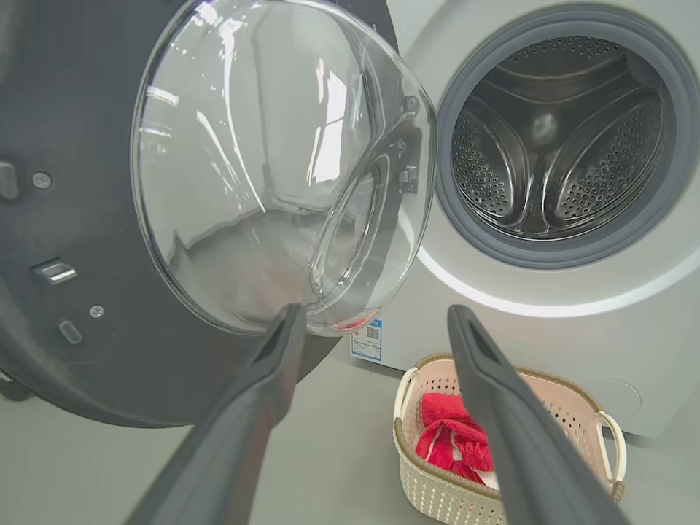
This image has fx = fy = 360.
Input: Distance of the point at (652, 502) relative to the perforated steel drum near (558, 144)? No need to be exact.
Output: Roughly 66 cm
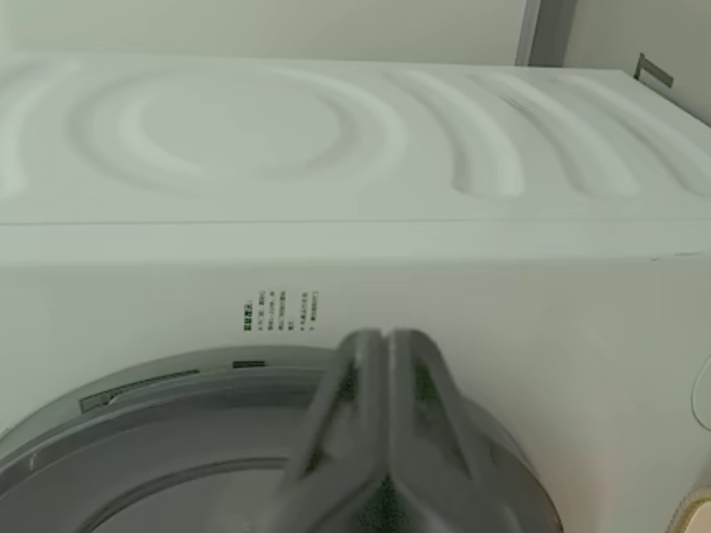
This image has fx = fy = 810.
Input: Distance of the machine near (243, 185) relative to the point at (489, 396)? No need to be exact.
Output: Roughly 22 cm
